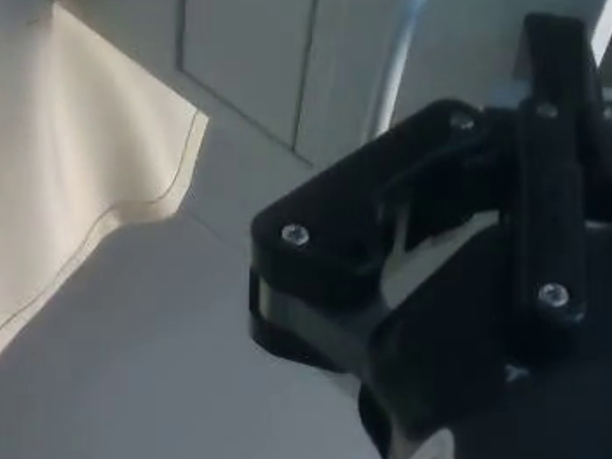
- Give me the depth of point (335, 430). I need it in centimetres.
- 135 cm, roughly.
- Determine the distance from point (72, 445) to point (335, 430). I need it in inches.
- Best guess: 13 in.
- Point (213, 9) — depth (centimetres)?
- Maybe 49 cm.
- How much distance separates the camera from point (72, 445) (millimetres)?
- I'd estimate 1381 mm.
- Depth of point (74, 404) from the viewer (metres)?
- Roughly 1.41 m.
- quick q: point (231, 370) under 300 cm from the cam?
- Yes
